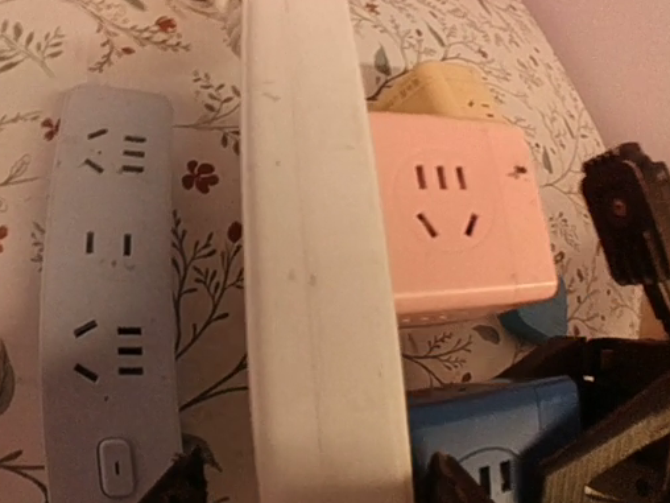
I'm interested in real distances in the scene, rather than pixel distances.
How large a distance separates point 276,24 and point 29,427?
0.495ft

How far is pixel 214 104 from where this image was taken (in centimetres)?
20.6

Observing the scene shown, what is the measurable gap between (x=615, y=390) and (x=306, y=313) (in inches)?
6.12

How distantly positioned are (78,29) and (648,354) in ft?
0.958

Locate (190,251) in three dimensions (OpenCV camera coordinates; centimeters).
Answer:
(-5.9, 0.0, 17.7)

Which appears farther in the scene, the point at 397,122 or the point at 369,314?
the point at 397,122

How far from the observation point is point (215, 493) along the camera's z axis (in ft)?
0.489

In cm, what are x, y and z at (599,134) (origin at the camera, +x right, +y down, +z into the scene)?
(38.6, -16.9, 56.3)

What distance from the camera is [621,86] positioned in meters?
0.519

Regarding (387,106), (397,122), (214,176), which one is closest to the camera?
(397,122)

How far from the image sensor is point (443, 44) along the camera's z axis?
13.90 inches

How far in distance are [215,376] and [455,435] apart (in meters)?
0.100

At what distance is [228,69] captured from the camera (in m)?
0.218

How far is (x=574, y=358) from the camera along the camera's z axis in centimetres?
18.4

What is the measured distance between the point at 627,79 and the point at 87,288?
671 mm

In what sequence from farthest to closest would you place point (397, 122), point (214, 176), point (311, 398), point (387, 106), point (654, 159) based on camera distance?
point (654, 159), point (387, 106), point (214, 176), point (397, 122), point (311, 398)

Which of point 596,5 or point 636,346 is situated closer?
point 636,346

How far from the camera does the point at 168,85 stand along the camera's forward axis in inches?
7.69

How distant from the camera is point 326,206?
0.320 ft

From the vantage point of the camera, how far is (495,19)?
0.452 metres

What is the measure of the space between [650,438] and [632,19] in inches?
24.77

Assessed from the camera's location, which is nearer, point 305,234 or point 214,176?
point 305,234

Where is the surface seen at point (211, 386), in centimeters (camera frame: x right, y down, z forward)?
(-4.7, 5.2, 16.3)
